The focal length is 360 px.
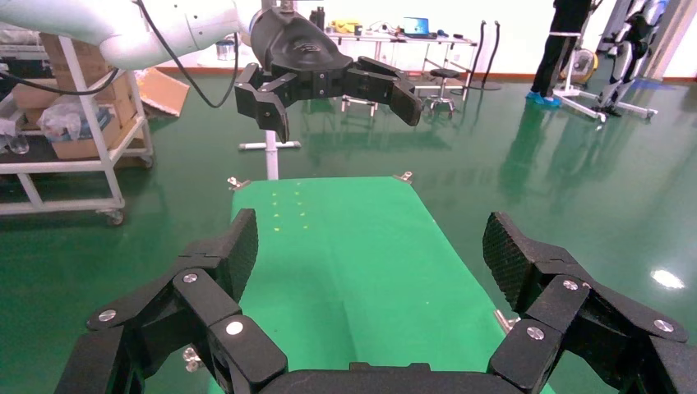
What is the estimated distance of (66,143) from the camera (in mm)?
1559

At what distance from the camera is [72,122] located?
1.52 m

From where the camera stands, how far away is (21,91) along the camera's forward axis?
1.59 m

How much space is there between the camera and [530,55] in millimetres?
4106

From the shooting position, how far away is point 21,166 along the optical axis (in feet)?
5.03

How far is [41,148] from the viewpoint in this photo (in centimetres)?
162.2

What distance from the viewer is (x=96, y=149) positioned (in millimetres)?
1614

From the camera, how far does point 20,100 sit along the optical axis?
5.212ft
